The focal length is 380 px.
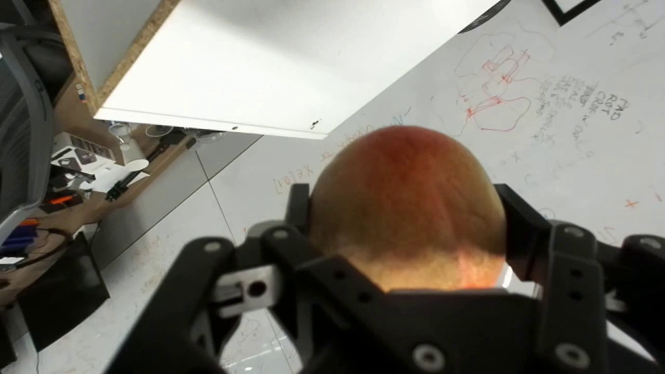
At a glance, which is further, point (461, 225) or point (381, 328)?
point (461, 225)

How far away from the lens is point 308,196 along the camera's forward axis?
0.484 feet

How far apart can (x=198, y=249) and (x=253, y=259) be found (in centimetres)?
1.6

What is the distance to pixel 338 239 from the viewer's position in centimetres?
13.4

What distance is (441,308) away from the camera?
0.089 metres

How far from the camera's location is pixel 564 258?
0.325ft

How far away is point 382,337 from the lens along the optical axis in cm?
7.0

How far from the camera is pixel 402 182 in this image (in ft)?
0.438

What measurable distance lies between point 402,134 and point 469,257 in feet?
0.172

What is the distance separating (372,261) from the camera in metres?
0.128

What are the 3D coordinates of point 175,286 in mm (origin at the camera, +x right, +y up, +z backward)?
(-38, -24, -92)

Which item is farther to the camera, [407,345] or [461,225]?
[461,225]

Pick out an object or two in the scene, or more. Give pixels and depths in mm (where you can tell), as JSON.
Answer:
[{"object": "peach", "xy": [408, 192], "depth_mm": 132}, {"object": "shelves", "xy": [291, 57]}]

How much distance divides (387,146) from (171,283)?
8.8cm

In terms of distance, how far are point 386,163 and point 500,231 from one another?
1.86 inches

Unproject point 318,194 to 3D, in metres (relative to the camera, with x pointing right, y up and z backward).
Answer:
(-0.006, -0.002, -0.146)

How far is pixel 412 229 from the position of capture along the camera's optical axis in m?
0.128

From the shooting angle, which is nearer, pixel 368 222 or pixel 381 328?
pixel 381 328
